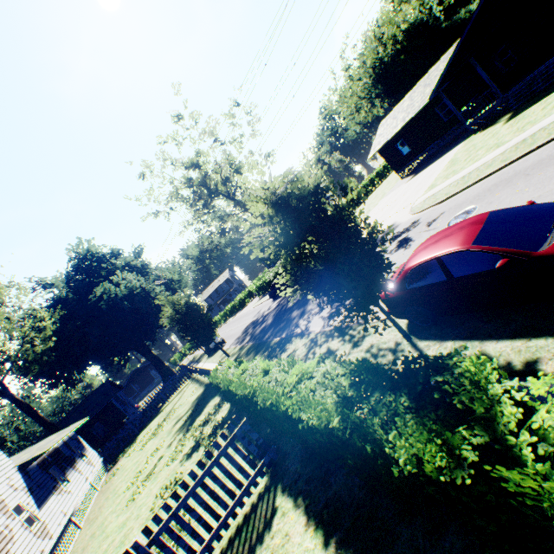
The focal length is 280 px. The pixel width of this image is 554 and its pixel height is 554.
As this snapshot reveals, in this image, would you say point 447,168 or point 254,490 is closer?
point 254,490

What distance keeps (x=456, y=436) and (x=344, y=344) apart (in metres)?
7.02

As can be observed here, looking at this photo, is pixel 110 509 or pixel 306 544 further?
pixel 110 509

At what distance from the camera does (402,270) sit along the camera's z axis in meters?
6.68

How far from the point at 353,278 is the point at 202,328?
18.7 metres

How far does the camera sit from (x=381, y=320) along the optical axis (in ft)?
20.1

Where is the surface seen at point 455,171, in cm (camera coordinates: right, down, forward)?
(1090, -641, 1689)

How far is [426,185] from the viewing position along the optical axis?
20000 mm

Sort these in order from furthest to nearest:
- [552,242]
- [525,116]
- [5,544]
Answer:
[525,116]
[5,544]
[552,242]

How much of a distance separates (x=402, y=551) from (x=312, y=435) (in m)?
1.87

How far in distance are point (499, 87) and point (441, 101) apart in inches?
168

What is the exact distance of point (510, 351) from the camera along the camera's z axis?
452 centimetres

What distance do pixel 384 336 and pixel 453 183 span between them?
11607mm

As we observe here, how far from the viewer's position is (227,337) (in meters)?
37.1

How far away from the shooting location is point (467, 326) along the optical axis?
569 cm

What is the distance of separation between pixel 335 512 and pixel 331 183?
6084mm

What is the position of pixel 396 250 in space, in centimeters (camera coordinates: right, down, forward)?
(573, -126, 1325)

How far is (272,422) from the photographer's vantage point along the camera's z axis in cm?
721

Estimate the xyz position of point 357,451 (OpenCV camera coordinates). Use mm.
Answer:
(1117, 2407, 3822)

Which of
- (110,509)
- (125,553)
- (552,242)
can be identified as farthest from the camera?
(110,509)

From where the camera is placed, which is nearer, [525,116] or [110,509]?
[110,509]

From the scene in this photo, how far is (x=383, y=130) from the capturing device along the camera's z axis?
32.7 meters

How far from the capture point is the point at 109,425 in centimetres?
3048
